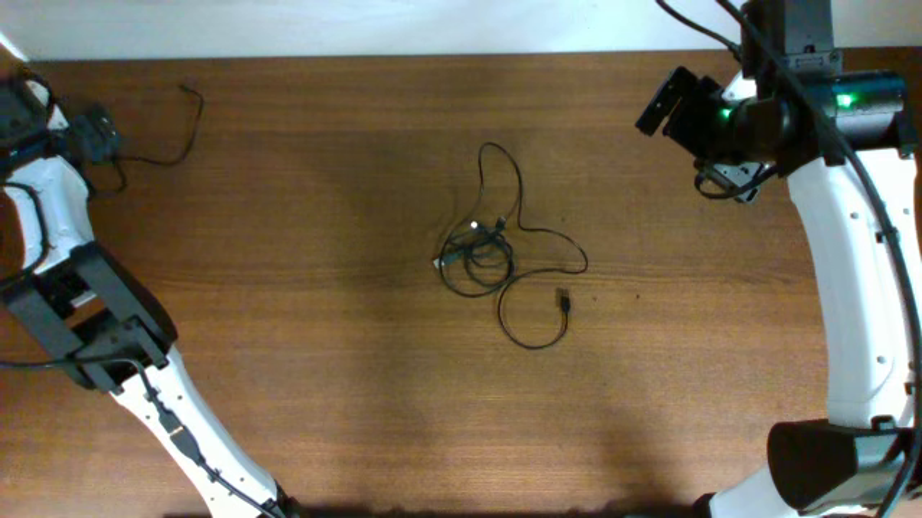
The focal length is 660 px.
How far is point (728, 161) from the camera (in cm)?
59.7
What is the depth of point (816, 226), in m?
0.457
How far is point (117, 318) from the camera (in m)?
0.606
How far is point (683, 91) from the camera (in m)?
0.628
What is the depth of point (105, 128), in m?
0.909
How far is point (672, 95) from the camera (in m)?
0.627
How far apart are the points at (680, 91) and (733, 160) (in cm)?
9.0
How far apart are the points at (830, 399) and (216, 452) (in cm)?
55.0
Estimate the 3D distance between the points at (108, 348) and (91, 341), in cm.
1.7
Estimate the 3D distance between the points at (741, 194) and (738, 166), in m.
0.038
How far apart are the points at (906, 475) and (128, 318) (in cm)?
64.2
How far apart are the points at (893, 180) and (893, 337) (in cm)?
10.3
